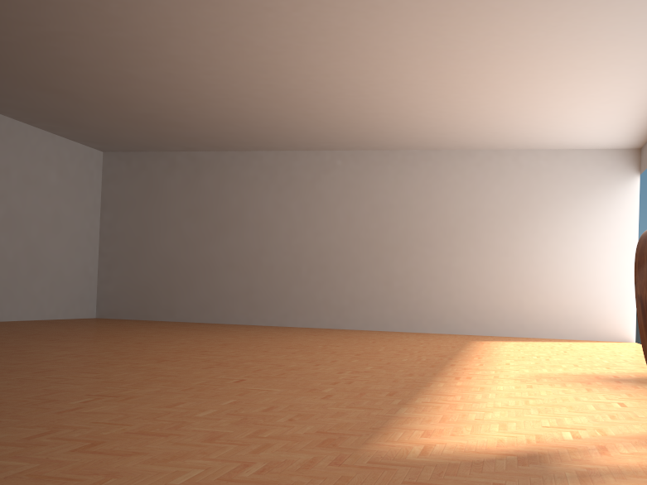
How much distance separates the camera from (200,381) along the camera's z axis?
233 inches

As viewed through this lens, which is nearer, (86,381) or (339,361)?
(86,381)

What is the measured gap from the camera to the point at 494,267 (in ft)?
51.0

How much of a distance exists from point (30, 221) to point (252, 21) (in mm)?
8531

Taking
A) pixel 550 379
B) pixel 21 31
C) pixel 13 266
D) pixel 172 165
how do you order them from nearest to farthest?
1. pixel 550 379
2. pixel 21 31
3. pixel 13 266
4. pixel 172 165

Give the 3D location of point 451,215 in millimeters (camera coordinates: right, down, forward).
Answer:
(2767, -581, 15859)

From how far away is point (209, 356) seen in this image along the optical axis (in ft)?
27.2

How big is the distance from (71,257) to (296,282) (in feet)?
16.7

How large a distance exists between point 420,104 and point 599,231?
5.29 meters

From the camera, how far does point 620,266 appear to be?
14.9 metres

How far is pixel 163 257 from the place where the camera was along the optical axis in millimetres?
17473

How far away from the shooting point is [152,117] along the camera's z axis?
1430cm

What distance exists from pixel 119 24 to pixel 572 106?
23.5 feet

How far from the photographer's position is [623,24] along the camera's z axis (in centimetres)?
851

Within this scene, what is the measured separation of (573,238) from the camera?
15170mm

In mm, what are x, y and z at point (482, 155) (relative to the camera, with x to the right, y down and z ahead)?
(3426, -1878, 15790)

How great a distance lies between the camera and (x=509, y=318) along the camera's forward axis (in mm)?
15363

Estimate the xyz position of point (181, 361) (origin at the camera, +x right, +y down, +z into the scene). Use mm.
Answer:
(-1462, 1231, 7612)

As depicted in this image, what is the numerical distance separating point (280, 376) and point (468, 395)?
1.73 meters

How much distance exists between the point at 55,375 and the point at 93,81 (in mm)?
7104

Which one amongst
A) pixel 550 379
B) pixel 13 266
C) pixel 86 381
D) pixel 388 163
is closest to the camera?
pixel 86 381

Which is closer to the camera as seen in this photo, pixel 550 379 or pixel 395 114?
pixel 550 379

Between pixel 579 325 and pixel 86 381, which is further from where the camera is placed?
pixel 579 325
